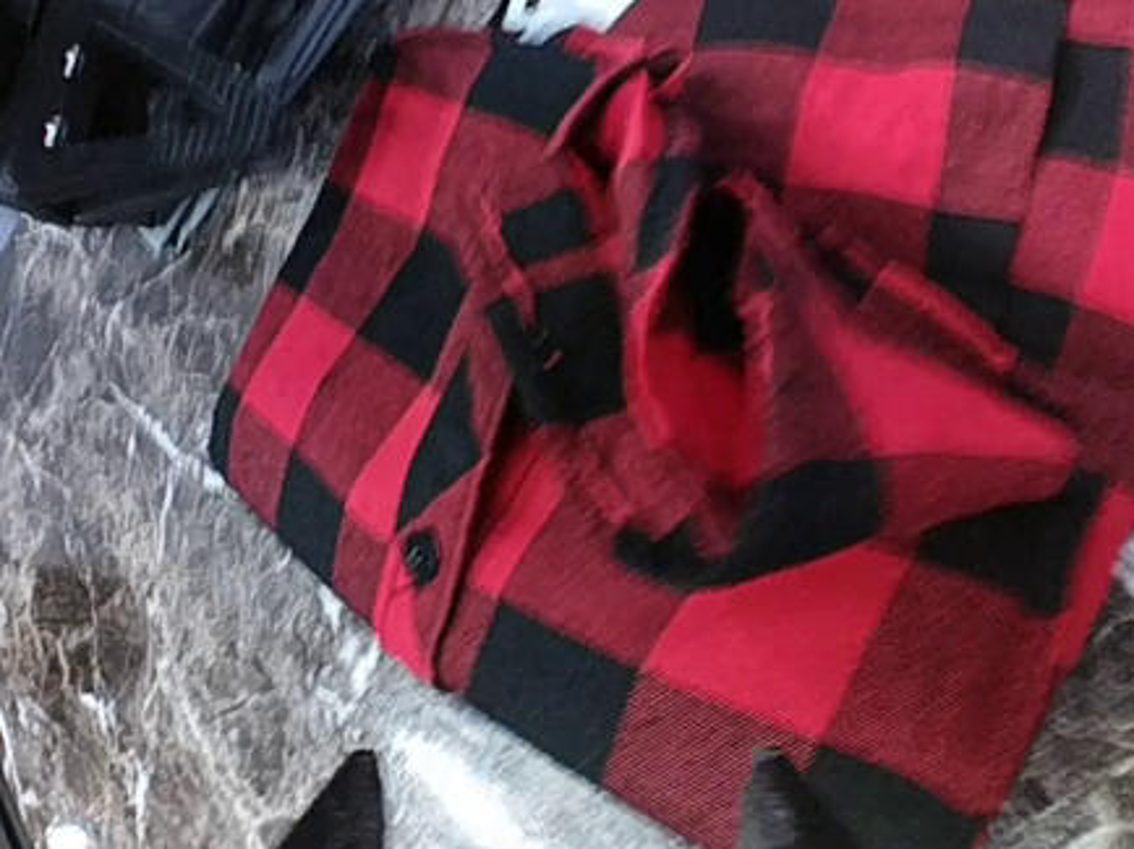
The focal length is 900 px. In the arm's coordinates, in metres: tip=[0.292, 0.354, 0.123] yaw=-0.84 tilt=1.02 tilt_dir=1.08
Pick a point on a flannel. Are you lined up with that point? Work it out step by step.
Flannel: at (675, 236)
Where the gripper would land if lowered vertically: (809, 770)
Error right in the picture ≈ 0.006 m, after correcting for the viewing angle (in raw pixels, the point is left of the landing spot)
Error up in the picture ≈ 0.092 m
Picture right, in the arm's axes = (cos(yaw), sin(yaw)) = (cos(-0.84), sin(-0.84)) = (0.667, -0.745)
Picture up, in the arm's axes = (-sin(yaw), cos(yaw)) = (0.745, 0.667)
Move = error right × picture right + error up × picture up = 0.006 × (0.667, -0.745) + 0.092 × (0.745, 0.667) = (0.073, 0.057) m
Target = tip + move = (0.292, 0.354) + (0.073, 0.057) = (0.365, 0.411) m
Length of the move = √(0.073² + 0.057²) = 0.093 m
Lined up (within 0.02 m)? 0.093 ≥ 0.02, so no
